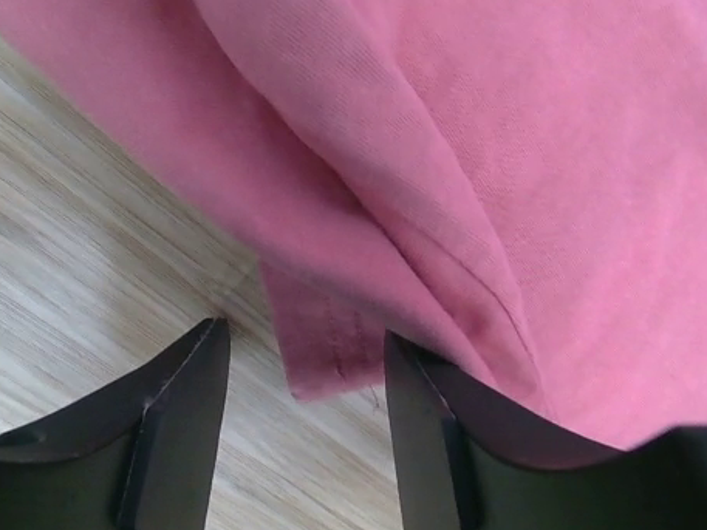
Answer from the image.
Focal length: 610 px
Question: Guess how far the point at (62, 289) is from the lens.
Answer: That's 0.136 m.

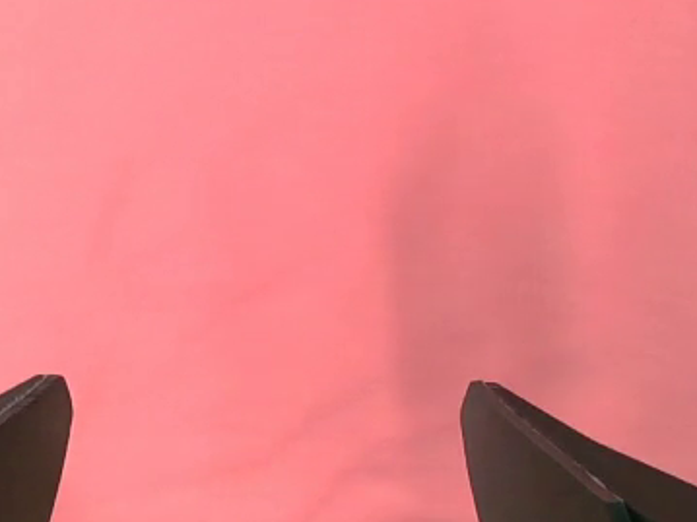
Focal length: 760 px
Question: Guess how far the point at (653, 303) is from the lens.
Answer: That's 0.278 m.

